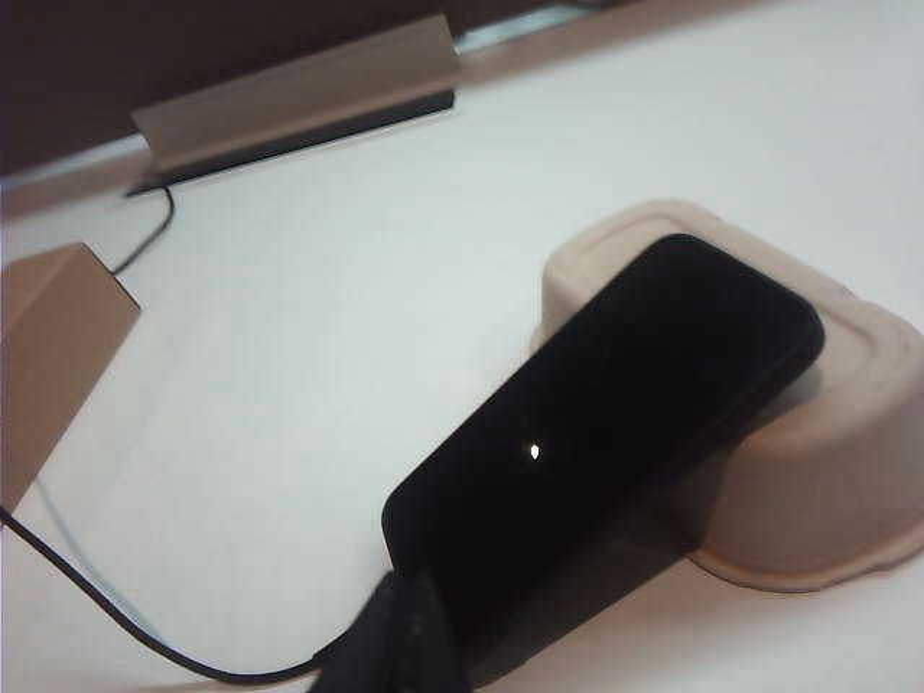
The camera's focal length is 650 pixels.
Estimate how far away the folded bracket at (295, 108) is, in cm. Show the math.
Real size ≈ 37.4 cm
Edges: (152, 154), (458, 56)
Size in the image = sqrt((458 - 152)^2 + (154 - 56)^2) = 321 px
Distance = focal length * real size / size in the image = 650 * 37.4 / 321 = 75.7 cm
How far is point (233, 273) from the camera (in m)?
0.501
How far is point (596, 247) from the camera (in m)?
0.300
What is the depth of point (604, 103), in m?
0.530
